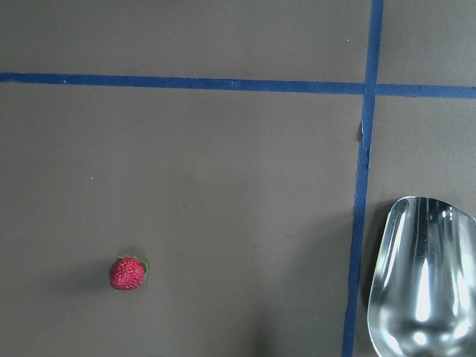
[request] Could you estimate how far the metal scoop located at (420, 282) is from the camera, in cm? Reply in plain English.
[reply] The depth of the metal scoop located at (420, 282) is 29.3 centimeters.
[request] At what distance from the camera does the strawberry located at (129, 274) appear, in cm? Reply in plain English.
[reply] Along the camera's viewing axis, the strawberry located at (129, 274) is 31.7 centimeters out.
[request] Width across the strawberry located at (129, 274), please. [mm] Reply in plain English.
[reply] The estimated width of the strawberry located at (129, 274) is 33 millimeters.
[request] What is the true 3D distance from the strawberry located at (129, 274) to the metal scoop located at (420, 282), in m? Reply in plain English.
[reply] Straight-line distance, the strawberry located at (129, 274) to the metal scoop located at (420, 282): 0.257 meters.
